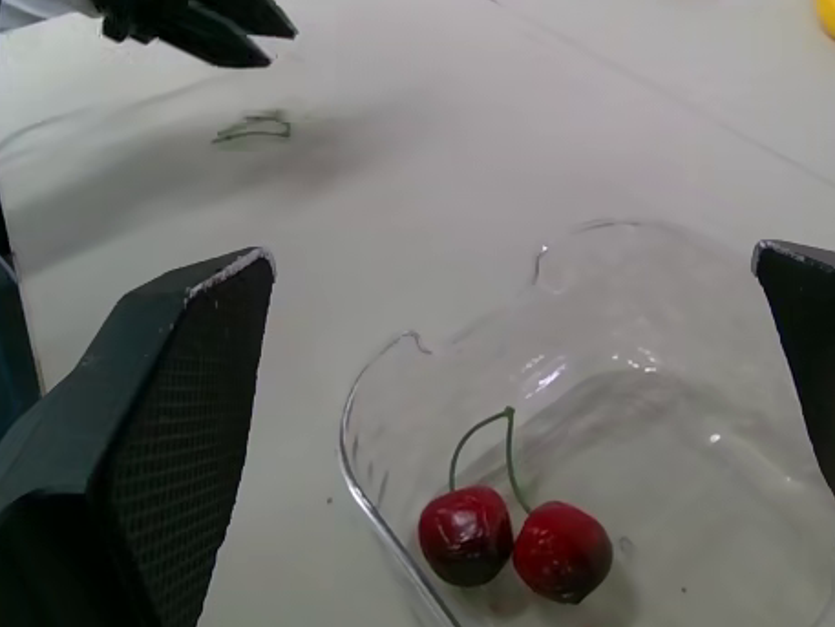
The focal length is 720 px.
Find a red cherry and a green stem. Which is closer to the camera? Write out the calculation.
Red cherry: at (563, 558), depth ~ 22.3 cm
Green stem: at (510, 412), depth ~ 28.9 cm
Compare the depths: 22.3 < 28.9
Answer: red cherry
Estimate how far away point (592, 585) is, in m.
0.22
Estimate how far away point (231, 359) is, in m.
0.08
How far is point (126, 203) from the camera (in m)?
0.43
